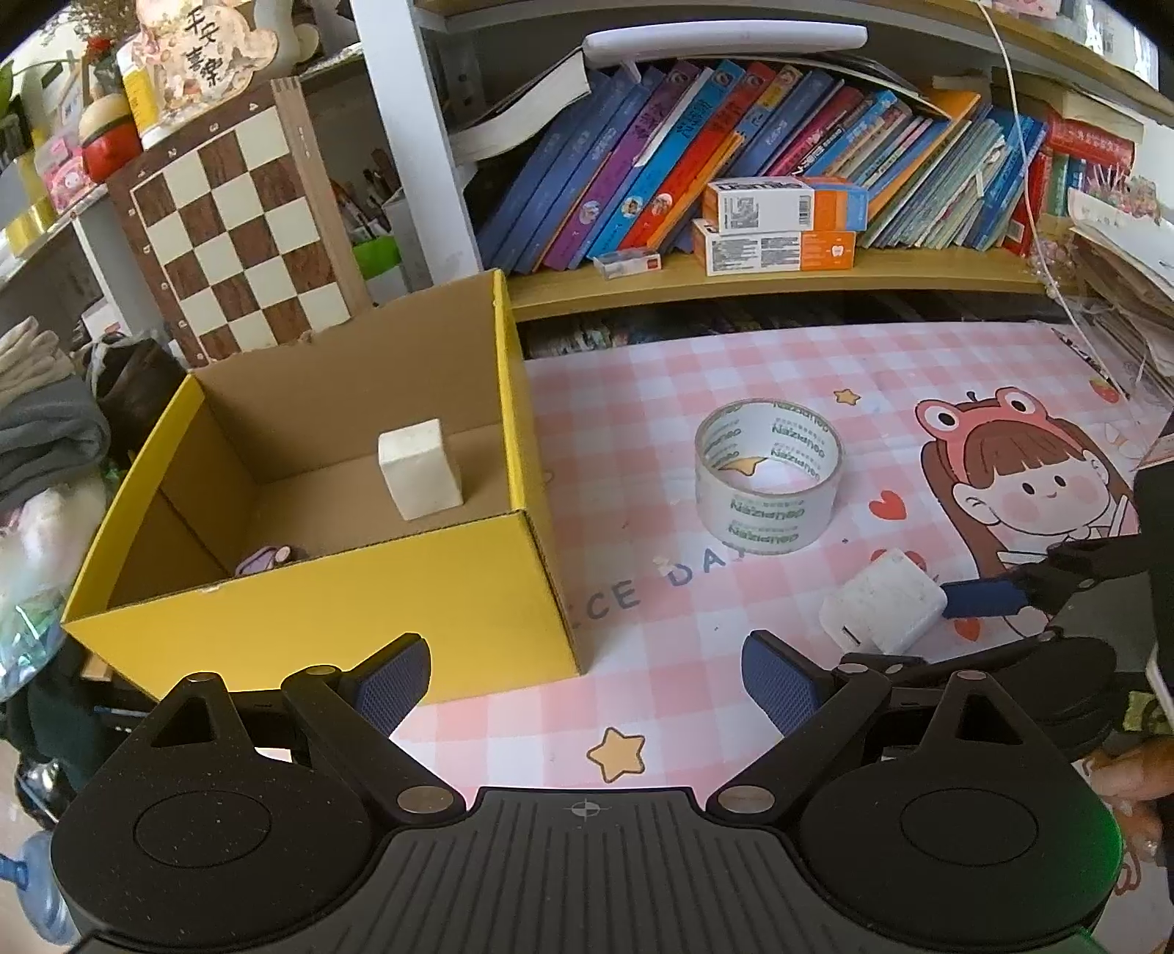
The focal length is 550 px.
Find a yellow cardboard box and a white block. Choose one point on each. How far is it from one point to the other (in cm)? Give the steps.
Yellow cardboard box: at (441, 588), depth ≈ 18.7 cm
White block: at (420, 468), depth ≈ 31.1 cm
Offset in the image plane ≈ 6.9 cm
Depth offset = 31.1 − 18.7 = 12.4 cm
Distance = √(offset in the image plane² + depth offset²) = √(6.9² + 12.4²) = 14.2 cm
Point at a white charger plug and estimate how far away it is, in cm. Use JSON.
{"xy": [881, 602], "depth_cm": 22.4}
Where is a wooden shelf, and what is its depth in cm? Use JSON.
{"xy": [771, 283], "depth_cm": 43.7}
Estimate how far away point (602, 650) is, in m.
0.263
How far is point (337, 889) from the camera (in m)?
0.042
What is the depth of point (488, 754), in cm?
23.2
